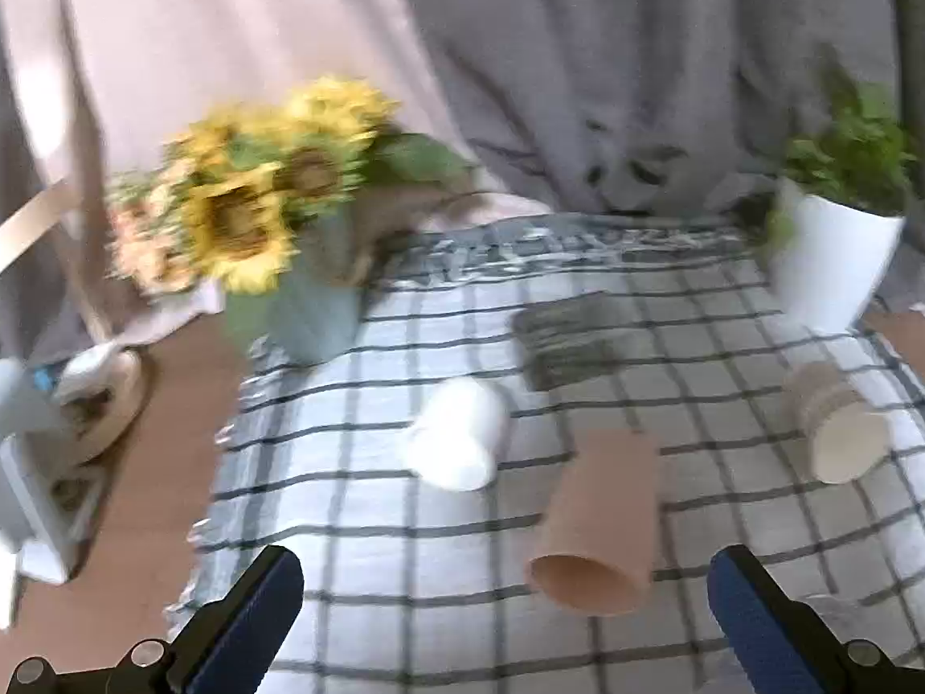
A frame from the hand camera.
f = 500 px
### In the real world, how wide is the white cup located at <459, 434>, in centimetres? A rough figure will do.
Approx. 6 cm

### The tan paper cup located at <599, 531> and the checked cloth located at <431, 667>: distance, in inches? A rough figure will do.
Approx. 5 in

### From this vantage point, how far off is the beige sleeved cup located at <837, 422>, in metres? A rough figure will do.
Approx. 0.30 m

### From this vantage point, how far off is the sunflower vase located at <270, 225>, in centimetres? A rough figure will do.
Approx. 30 cm

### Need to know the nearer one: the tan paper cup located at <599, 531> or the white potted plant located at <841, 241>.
The tan paper cup

